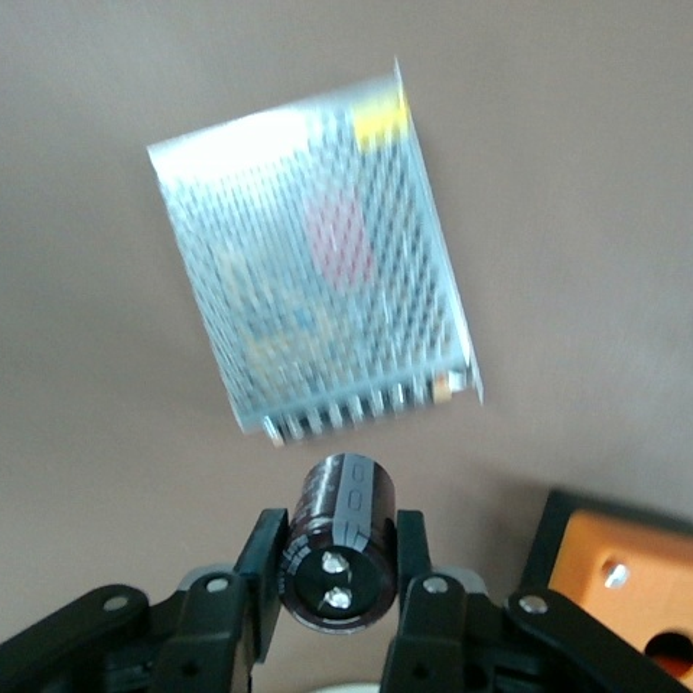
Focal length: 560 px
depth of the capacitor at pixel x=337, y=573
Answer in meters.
Estimated at 0.136 m.
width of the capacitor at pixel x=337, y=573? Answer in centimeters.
Best guess: 2.7 cm.
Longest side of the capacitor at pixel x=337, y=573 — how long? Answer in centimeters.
Around 5.1 cm long.
